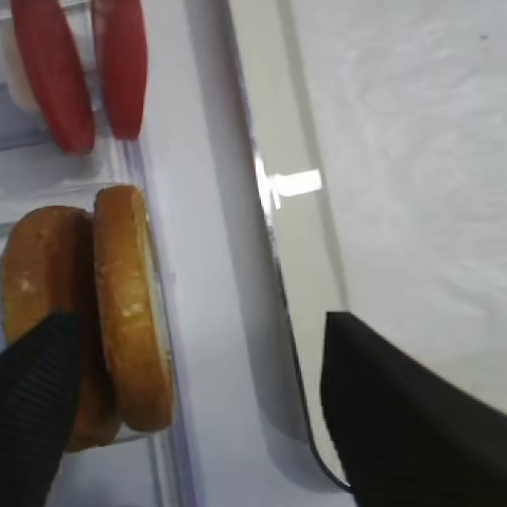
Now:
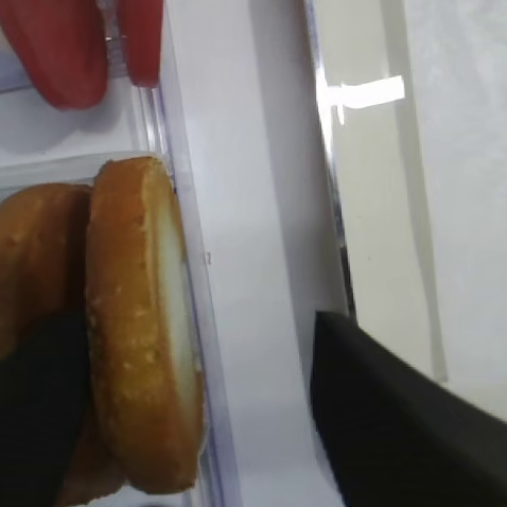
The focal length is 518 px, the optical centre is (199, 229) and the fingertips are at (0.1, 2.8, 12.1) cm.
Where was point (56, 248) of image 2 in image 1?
[68, 246]
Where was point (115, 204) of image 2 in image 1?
[114, 206]
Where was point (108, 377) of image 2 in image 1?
[113, 319]
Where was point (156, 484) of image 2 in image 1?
[144, 422]
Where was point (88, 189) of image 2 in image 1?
[84, 211]
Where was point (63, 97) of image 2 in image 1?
[68, 141]
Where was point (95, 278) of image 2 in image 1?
[102, 254]
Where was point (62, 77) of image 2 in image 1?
[70, 127]
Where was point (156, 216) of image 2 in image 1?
[141, 220]
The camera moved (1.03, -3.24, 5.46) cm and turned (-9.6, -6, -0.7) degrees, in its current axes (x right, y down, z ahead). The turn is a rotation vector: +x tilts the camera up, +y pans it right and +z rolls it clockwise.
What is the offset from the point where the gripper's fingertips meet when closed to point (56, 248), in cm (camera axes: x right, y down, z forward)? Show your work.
Match in image 1: (68, 246)
Lens distortion: small
Corrected for the turn = (68, 246) rotated by (9.6, 6, 0.7) degrees = (124, 158)
Disparity in y = 158 - 248 = -90 px
Pixels from centre = 158 - 229 = -71 px
Depth = (focal length × move down - pixels from centre × move ahead) / disparity = (518 × (-3.24) - (-71) × 5.46) / (-90) = (-1678.32 - (-387.66)) / (-90) = -1290.66 / (-90) = 14.3 cm
Right of the camera = (x - centre x) × depth / focal length = (56 - 199) × 14.3 / 518 = -3.9 cm
Down from the camera = (y - centre y) × depth / focal length = (248 - 229) × 14.3 / 518 = 0.5 cm
Offset = (right, down, depth) - fingertips = (-3.9, 0.5, 14.3) - (0.1, 2.8, 12.1) = (-4.0, -2.3, 2.2) cm
Between the fingers? no
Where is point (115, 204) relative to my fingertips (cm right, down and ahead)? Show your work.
Match in image 1: (114, 206)
Lens distortion: small
Corrected for the turn = (114, 206) rotated by (9.6, 6, 0.7) degrees = (169, 118)
Disparity in y = 118 - 204 = -86 px
Pixels from centre = 118 - 229 = -111 px
Depth = (focal length × move down - pixels from centre × move ahead) / disparity = (518 × (-3.24) - (-111) × 5.46) / (-86) = (-1678.32 - (-606.06)) / (-86) = -1072.26 / (-86) = 12.5 cm
Right of the camera = (x - centre x) × depth / focal length = (115 - 199) × 12.5 / 518 = -2.0 cm
Down from the camera = (y - centre y) × depth / focal length = (204 - 229) × 12.5 / 518 = -0.6 cm
Offset = (right, down, depth) - fingertips = (-2.0, -0.6, 12.5) - (0.1, 2.8, 12.1) = (-2.1, -3.4, 0.4) cm
Between the fingers? no
